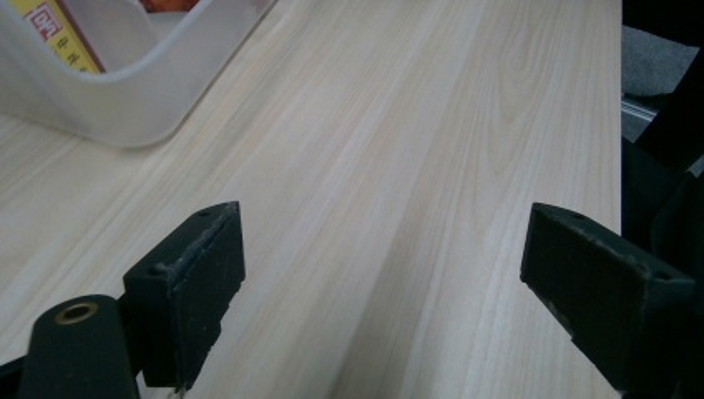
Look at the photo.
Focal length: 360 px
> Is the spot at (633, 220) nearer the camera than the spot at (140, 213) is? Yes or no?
No
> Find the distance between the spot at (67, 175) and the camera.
Approx. 16.4 cm
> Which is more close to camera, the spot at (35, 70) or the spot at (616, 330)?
The spot at (616, 330)
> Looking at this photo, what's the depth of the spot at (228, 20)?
Approx. 19.2 cm
